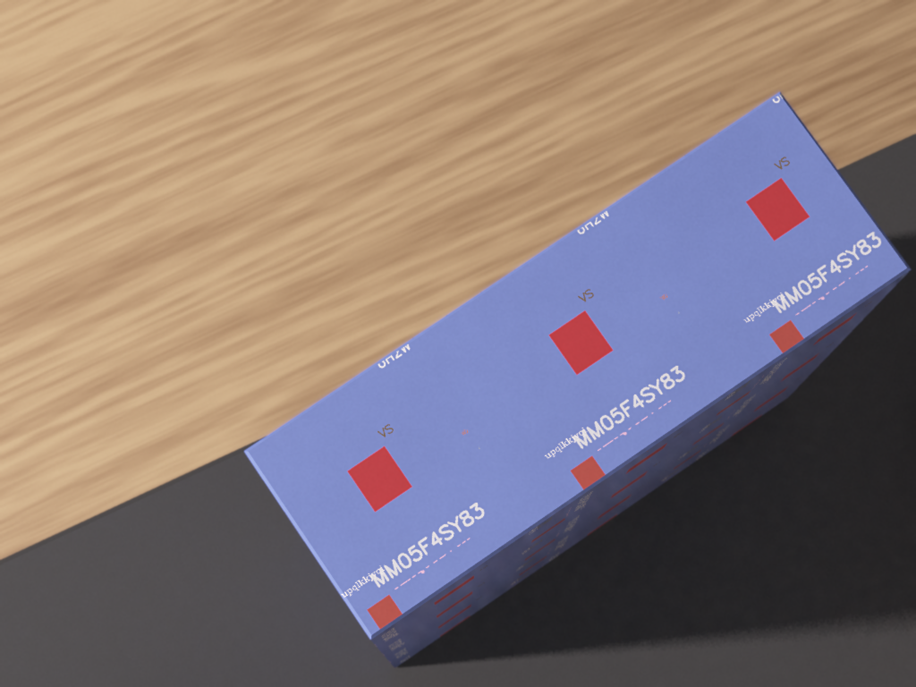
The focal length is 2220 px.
Measured from the camera, the box near [580, 379] is 53.0 cm away.
distance from the point at [411, 301] to the box near [580, 379] is roughly 107.5 cm
Comparing the point at [661, 478] with the point at [411, 301], the object at greater depth is the point at [411, 301].
By my estimate, the point at [762, 171] is 53.9 cm from the camera.
The point at [586, 276] lies at roughly 53.4 cm from the camera.
The estimated depth of the point at [575, 219] from the camera is 161.4 cm.
In this image, the depth of the point at [93, 295] is roughly 160.4 cm.
The range from the camera to the point at [127, 335] is 159.9 cm.
